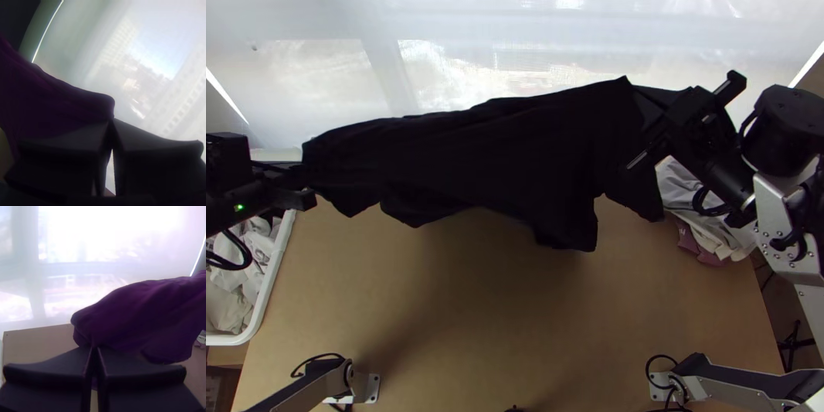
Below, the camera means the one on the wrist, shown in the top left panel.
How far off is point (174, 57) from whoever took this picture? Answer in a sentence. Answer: The estimated depth of point (174, 57) from the camera is 20.9 inches.
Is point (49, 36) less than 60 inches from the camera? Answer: yes
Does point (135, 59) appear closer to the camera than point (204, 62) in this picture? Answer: no
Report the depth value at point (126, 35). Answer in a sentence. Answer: The estimated depth of point (126, 35) from the camera is 25.4 inches.
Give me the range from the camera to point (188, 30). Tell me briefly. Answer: The image puts point (188, 30) at a depth of 18.5 inches.
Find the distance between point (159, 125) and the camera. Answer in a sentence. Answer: Relative to the camera, point (159, 125) sits at a depth of 24.0 inches.
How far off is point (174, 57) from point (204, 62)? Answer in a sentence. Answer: The real-world distance between point (204, 62) and point (174, 57) is approximately 6.1 inches.
